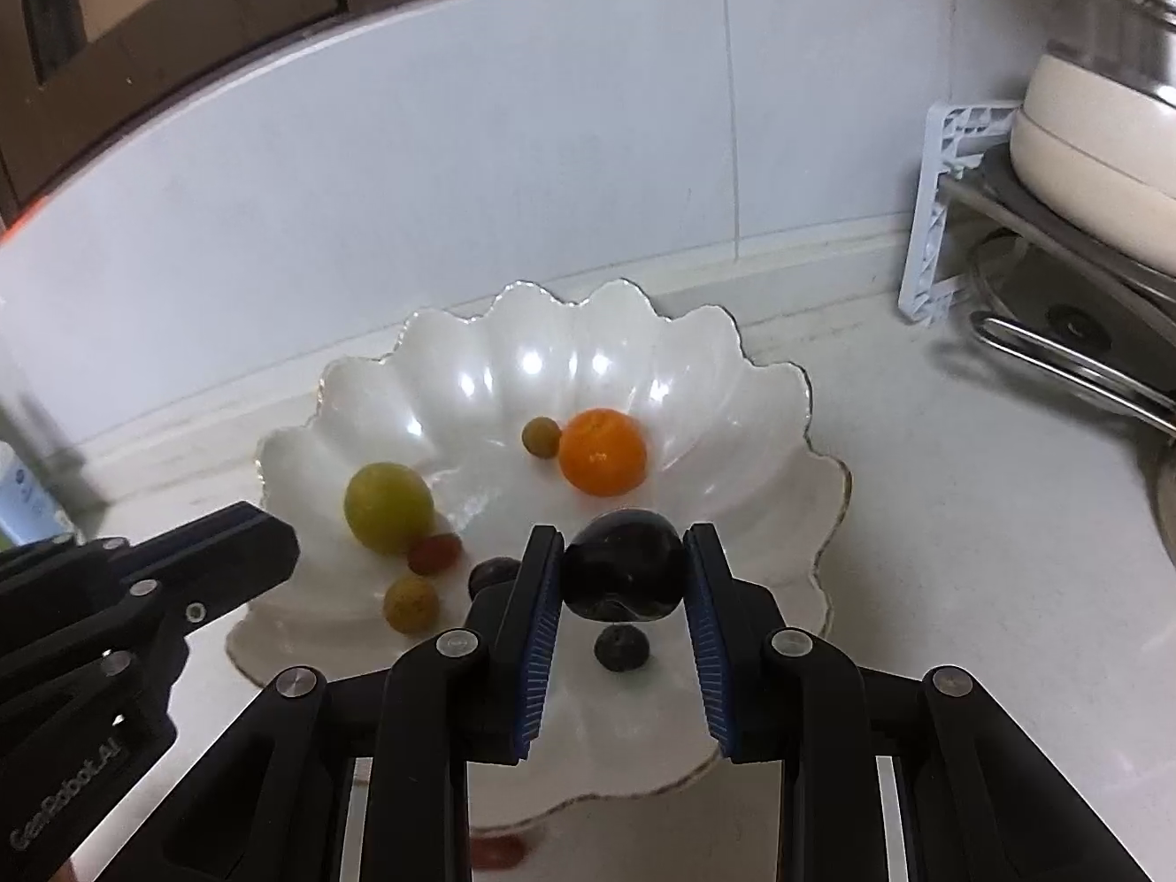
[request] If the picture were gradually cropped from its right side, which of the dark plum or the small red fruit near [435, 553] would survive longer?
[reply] The small red fruit.
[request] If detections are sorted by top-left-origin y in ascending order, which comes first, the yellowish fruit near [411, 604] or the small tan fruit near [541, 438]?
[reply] The small tan fruit.
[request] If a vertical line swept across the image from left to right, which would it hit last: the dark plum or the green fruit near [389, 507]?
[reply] The dark plum.
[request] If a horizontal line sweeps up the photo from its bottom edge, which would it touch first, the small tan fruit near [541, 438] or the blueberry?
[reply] The blueberry.
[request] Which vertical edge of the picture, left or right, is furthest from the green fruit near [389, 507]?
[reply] Right.
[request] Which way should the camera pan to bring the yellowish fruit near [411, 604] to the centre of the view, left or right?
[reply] Left.
